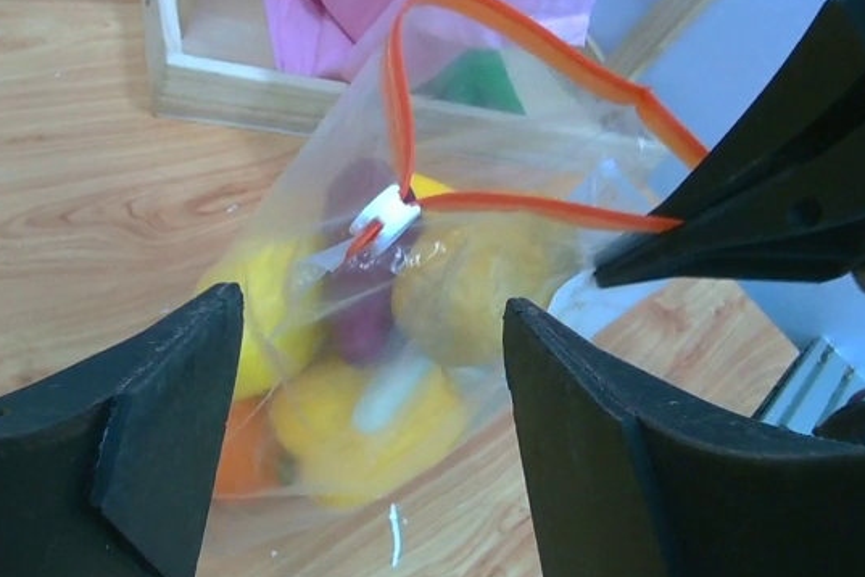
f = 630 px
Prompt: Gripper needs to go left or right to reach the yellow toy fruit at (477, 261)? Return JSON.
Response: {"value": "right"}

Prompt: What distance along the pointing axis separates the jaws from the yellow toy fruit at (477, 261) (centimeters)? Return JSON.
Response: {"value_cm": 5.0}

